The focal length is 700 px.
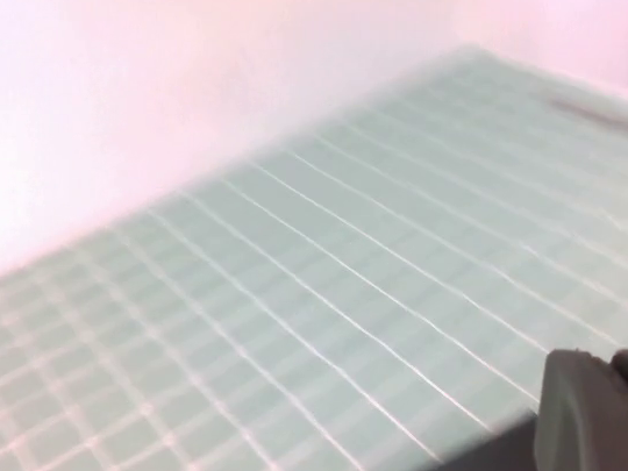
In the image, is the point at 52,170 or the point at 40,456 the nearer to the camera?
the point at 40,456

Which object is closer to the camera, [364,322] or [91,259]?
[364,322]

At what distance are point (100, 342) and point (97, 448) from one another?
0.12m

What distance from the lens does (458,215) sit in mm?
747

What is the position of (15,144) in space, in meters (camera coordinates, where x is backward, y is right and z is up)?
(-0.690, -0.285, 0.086)

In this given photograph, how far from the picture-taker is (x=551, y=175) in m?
0.79

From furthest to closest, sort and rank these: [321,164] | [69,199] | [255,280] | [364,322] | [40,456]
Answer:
[321,164], [69,199], [255,280], [364,322], [40,456]

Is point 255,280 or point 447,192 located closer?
point 255,280

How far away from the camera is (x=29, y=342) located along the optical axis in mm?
650

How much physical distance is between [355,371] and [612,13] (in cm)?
93.2

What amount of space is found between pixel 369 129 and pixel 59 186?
1.266ft

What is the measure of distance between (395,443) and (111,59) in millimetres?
461

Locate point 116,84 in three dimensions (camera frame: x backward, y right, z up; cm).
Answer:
(-72.8, -19.9, 15.3)

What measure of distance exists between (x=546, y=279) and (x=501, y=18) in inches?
21.61

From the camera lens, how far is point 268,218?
775 mm

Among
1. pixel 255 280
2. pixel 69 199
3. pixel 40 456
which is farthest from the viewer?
pixel 69 199

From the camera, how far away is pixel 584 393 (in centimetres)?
9.3

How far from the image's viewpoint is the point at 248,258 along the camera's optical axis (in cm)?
72.0

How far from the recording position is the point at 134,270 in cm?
72.2

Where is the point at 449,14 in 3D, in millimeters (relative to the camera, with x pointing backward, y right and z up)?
(-996, 189, 308)

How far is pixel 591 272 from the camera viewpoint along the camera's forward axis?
654 mm

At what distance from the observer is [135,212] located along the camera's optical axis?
2.653 ft

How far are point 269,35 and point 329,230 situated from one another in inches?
9.74
